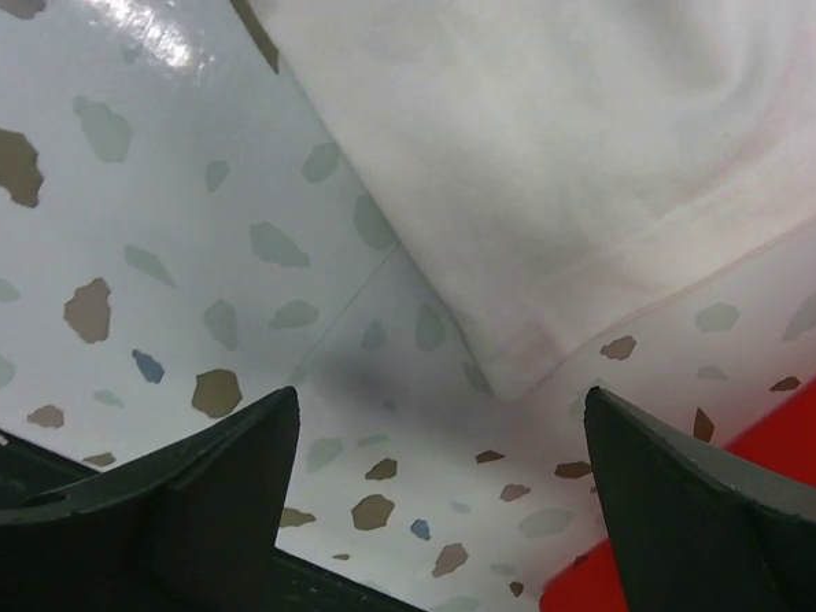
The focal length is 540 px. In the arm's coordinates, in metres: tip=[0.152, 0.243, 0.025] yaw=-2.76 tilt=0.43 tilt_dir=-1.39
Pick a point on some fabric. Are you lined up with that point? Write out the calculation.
Fabric: pixel (569, 158)
Where the gripper would land: (435, 368)
Offset right in the image ≈ 0.034 m
Offset up in the image ≈ 0.062 m
Image right, in the arm's axes = (cos(yaw), sin(yaw)) = (cos(-2.76), sin(-2.76)) = (-0.928, -0.372)
Image up, in the arm's axes = (-sin(yaw), cos(yaw)) = (0.372, -0.928)
Move = offset right × image right + offset up × image up = 0.034 × (-0.928, -0.372) + 0.062 × (0.372, -0.928) = (-0.008, -0.070) m
Goal = tip + move = (0.152, 0.243) + (-0.008, -0.070) = (0.144, 0.173) m
Length of the move = √((-0.008)² + (-0.070)²) = 0.070 m
Lined up (within 0.02 m)? 0.070 ≥ 0.02, so no
